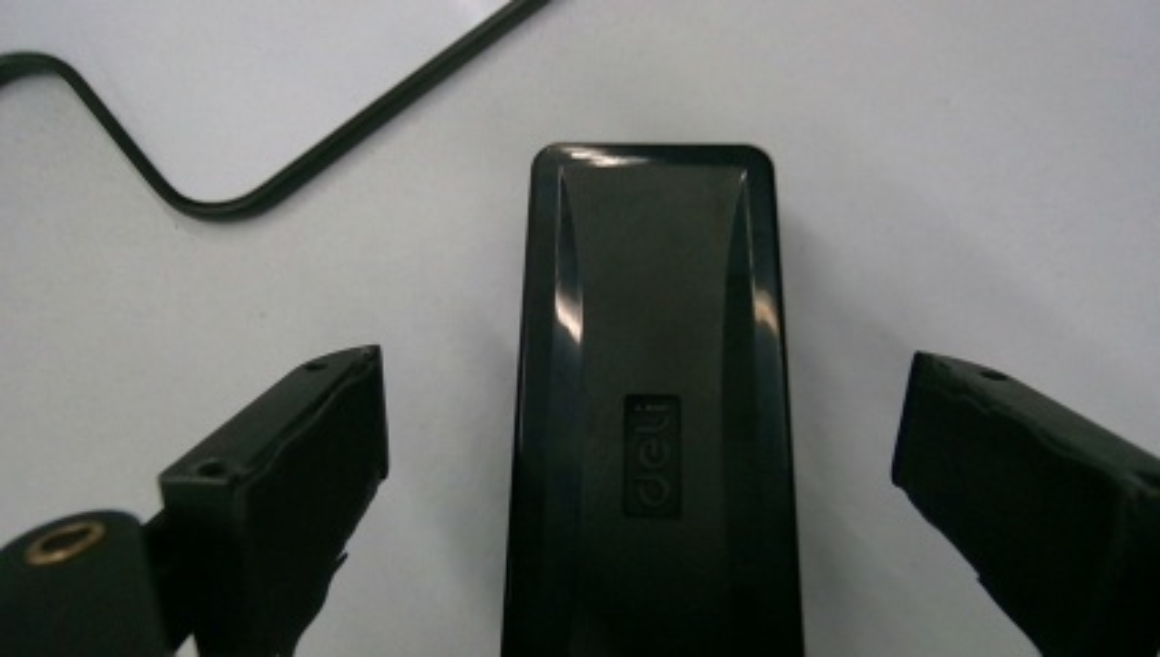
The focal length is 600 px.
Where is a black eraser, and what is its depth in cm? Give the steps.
Position in the image: (644, 411)
Edges: (518, 401), (786, 401)
Size in the image = 786 - 518 = 268 px
Actual size ≈ 4.6 cm
Depth = focal length · actual size / size in the image = 600 · 4.6 / 268 = 10.3 cm
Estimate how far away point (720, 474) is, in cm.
9.8
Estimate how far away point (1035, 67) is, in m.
0.151
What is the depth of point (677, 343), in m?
0.104
